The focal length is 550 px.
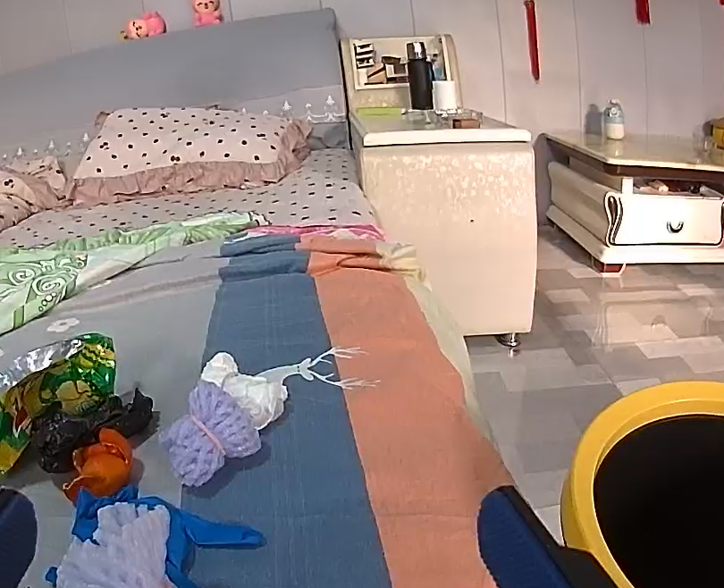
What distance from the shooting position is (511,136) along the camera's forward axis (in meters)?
1.35

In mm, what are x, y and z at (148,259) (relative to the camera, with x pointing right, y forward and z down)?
(-351, 863, -61)

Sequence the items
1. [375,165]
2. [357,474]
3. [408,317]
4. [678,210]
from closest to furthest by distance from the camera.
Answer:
1. [357,474]
2. [408,317]
3. [375,165]
4. [678,210]

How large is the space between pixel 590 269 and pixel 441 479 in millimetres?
1930

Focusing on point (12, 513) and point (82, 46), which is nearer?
point (12, 513)

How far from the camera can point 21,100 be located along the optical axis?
6.451ft

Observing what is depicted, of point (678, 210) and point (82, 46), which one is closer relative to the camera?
point (678, 210)

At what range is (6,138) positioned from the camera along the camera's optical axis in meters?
1.93

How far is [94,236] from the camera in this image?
1.29 m

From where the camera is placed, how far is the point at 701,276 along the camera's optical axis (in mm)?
2001

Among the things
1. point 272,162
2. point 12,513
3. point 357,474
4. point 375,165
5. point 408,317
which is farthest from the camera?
point 272,162

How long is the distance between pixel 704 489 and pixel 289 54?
6.709ft

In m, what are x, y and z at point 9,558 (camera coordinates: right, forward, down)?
(-0.065, 0.079, 0.050)

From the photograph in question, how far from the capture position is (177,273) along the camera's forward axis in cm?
79.3

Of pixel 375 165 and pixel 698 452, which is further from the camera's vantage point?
pixel 375 165

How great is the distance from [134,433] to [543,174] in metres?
2.43

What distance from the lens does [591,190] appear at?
2.04 m

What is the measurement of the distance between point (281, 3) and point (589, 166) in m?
1.45

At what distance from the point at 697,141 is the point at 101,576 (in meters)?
2.99

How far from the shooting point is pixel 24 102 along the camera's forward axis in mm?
1963

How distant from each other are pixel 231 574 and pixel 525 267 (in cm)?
128.5

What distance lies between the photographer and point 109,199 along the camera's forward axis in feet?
5.29

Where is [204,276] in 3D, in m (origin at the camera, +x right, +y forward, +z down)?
(-0.220, 0.751, -0.026)
